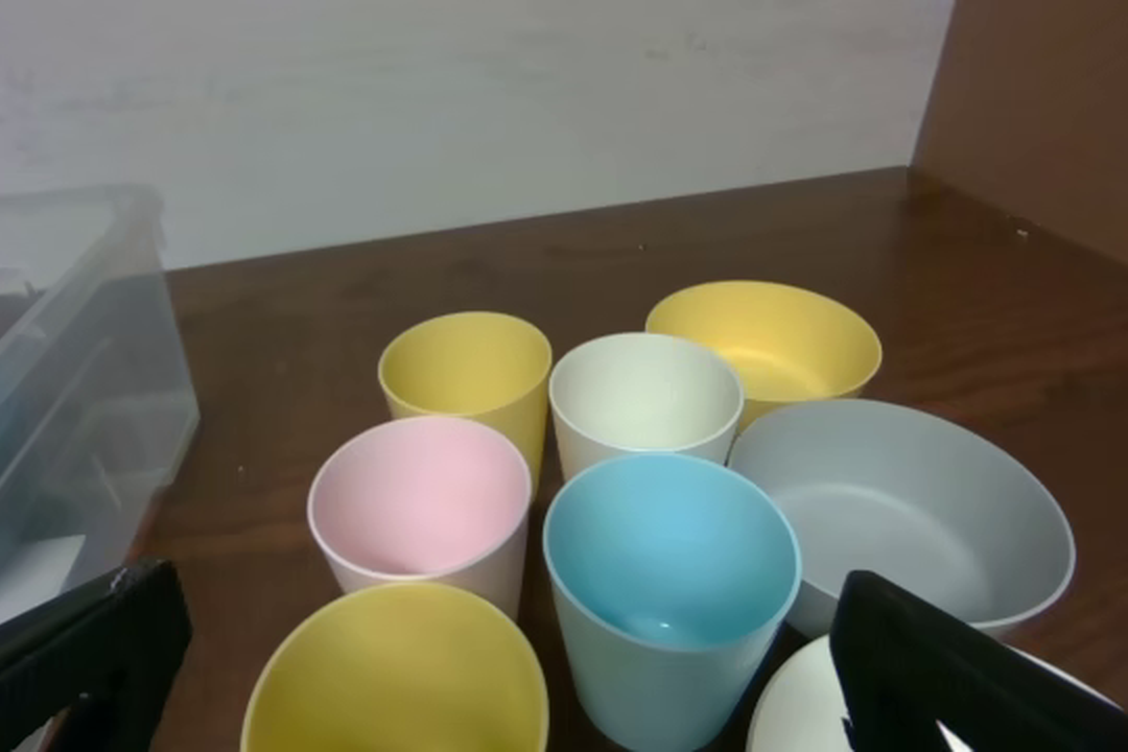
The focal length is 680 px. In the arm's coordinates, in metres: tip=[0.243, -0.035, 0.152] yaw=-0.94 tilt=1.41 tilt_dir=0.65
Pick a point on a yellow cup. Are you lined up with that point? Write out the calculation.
Yellow cup: at (406, 671)
Going straight down, the gripper lands: below the image
Error right in the image ≈ -0.041 m
Error up in the image ≈ 0.064 m
Image right, in the arm's axes = (cos(yaw), sin(yaw)) = (cos(-0.94), sin(-0.94)) = (0.590, -0.808)
Image up, in the arm's axes = (-sin(yaw), cos(yaw)) = (0.808, 0.590)
Move = error right × image right + error up × image up = -0.041 × (0.590, -0.808) + 0.064 × (0.808, 0.590) = (0.028, 0.071) m
Target = tip + move = (0.243, -0.035) + (0.028, 0.071) = (0.271, 0.036) m
Length of the move = √(0.028² + 0.071²) = 0.076 m
Lined up (within 0.02 m)? 0.076 ≥ 0.02, so no
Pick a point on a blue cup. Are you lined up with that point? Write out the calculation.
Blue cup: at (669, 544)
Going straight down, the gripper lands: below the image
Error right in the image ≈ 0.050 m
Error up in the image ≈ 0.114 m
Image right, in the arm's axes = (cos(yaw), sin(yaw)) = (cos(-0.94), sin(-0.94)) = (0.590, -0.808)
Image up, in the arm's axes = (-sin(yaw), cos(yaw)) = (0.808, 0.590)
Move = error right × image right + error up × image up = 0.050 × (0.590, -0.808) + 0.114 × (0.808, 0.590) = (0.122, 0.027) m
Target = tip + move = (0.243, -0.035) + (0.122, 0.027) = (0.365, -0.008) m
Length of the move = √(0.122² + 0.027²) = 0.125 m
Lined up (within 0.02 m)? 0.125 ≥ 0.02, so no
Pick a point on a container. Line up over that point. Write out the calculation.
Container: at (15, 374)
Going straight down, the gripper lands: below the image
Error right in the image ≈ -0.167 m
Error up in the image ≈ 0.128 m
Image right, in the arm's axes = (cos(yaw), sin(yaw)) = (cos(-0.94), sin(-0.94)) = (0.590, -0.808)
Image up, in the arm's axes = (-sin(yaw), cos(yaw)) = (0.808, 0.590)
Move = error right × image right + error up × image up = -0.167 × (0.590, -0.808) + 0.128 × (0.808, 0.590) = (0.005, 0.210) m
Target = tip + move = (0.243, -0.035) + (0.005, 0.210) = (0.248, 0.175) m
Length of the move = √(0.005² + 0.210²) = 0.210 m
Lined up already (within 0.02 m)? 0.210 ≥ 0.02, so no
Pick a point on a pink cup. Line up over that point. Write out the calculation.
Pink cup: at (425, 487)
Going straight down, the gripper lands: below the image
Error right in the image ≈ -0.042 m
Error up in the image ≈ 0.144 m
Image right, in the arm's axes = (cos(yaw), sin(yaw)) = (cos(-0.94), sin(-0.94)) = (0.590, -0.808)
Image up, in the arm's axes = (-sin(yaw), cos(yaw)) = (0.808, 0.590)
Move = error right × image right + error up × image up = -0.042 × (0.590, -0.808) + 0.144 × (0.808, 0.590) = (0.092, 0.119) m
Target = tip + move = (0.243, -0.035) + (0.092, 0.119) = (0.335, 0.084) m
Length of the move = √(0.092² + 0.119²) = 0.150 m
Lined up already (within 0.02 m)? 0.150 ≥ 0.02, so no
